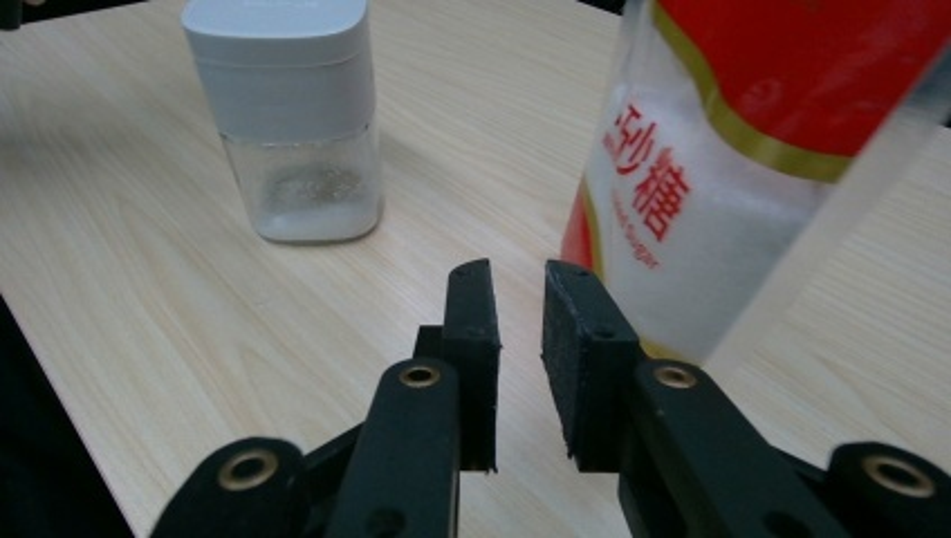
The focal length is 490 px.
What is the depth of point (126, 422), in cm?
19.6
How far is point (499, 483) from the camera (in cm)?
18.9
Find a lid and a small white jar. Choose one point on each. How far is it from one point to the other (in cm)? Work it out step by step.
Lid: pixel (245, 32), depth: about 19.3 cm
Small white jar: pixel (279, 50), depth: about 19.6 cm
Gap in the image plane: about 1.4 cm
Depth gap = 19.6 - 19.3 = 0.3 cm
Distance = sqrt(gap in the image plane^2 + depth gap^2) = sqrt(1.4^2 + 0.3^2) = 1.4 cm
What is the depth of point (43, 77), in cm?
38.0
